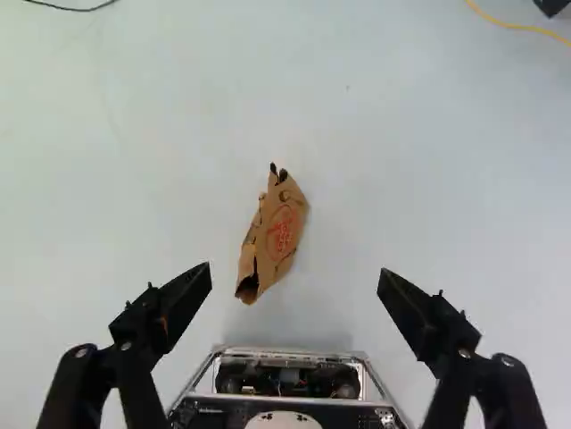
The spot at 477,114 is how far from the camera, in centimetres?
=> It's 90cm away.
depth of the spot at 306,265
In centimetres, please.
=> About 84cm from the camera.
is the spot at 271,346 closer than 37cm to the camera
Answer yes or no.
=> No
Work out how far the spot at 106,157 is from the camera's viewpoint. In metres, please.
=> The camera is 0.89m from the spot at 106,157.
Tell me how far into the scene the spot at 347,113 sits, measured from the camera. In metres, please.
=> It's roughly 0.90m from the lens.
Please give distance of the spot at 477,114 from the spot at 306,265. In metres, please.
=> The distance is about 0.98m.
